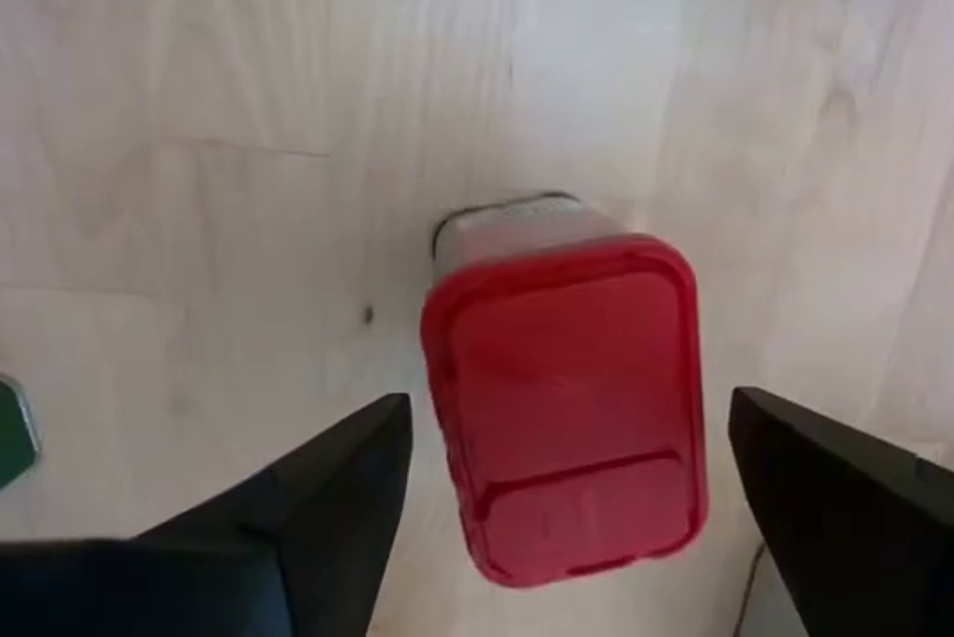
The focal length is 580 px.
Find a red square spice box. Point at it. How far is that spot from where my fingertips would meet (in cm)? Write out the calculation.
Where the fingertips would meet: at (568, 416), depth ≈ 10.9 cm
Red square spice box: at (565, 408), depth ≈ 9.9 cm
Forward = object depth − fingertip depth = 9.9 − 10.9 = -1.0 cm
Right of the fingertips ≈ -0.1 cm
Down from the fingertips ≈ -0.3 cm
Straight-line distance = √(forward² + right² + down²) = √((-1.0)² + (-0.1)² + (-0.3)²) = 1.0 cm
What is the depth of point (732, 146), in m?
0.17
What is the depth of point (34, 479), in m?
0.18
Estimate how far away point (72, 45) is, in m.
0.15
